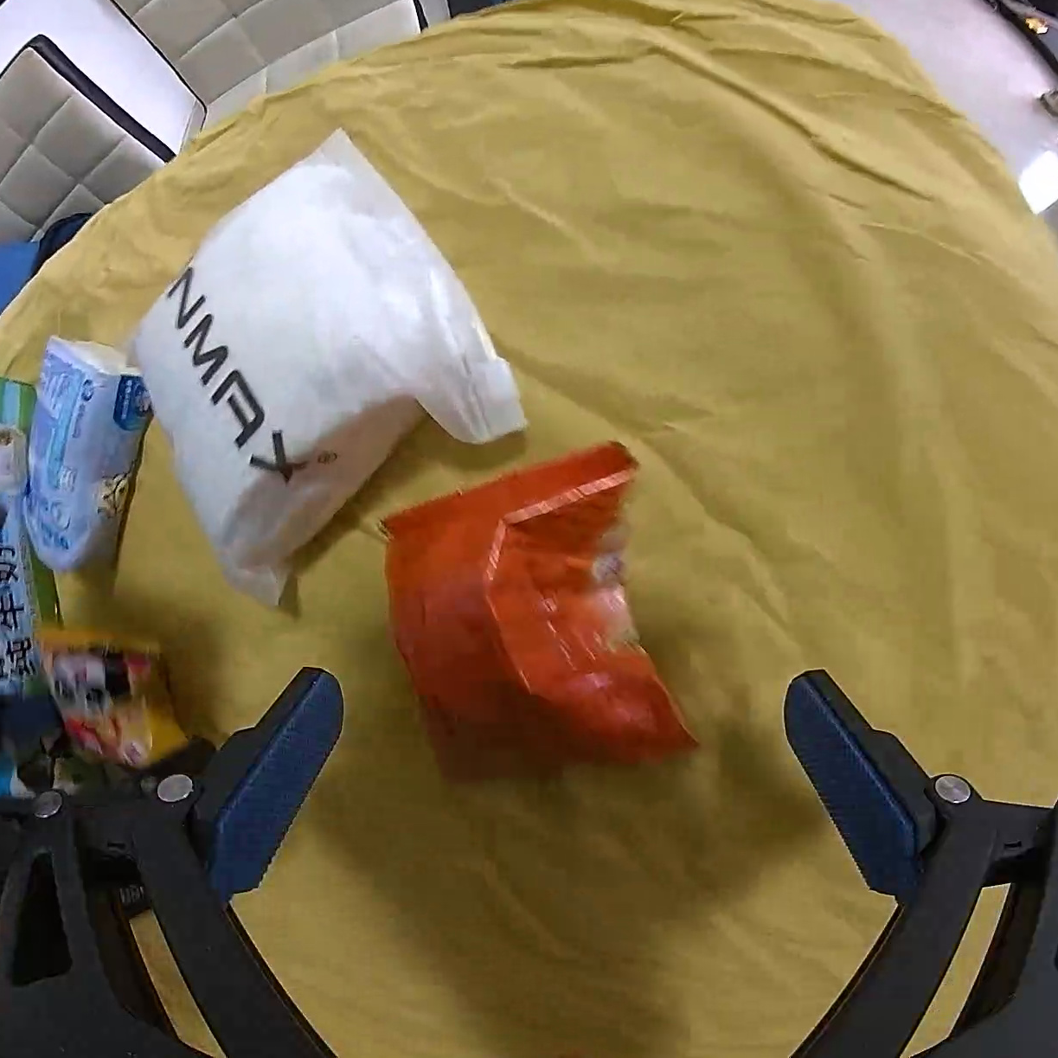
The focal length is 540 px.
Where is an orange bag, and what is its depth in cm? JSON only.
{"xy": [515, 638], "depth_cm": 11.6}
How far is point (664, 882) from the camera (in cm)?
14.3
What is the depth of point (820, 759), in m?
0.091
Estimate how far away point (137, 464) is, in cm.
17.4
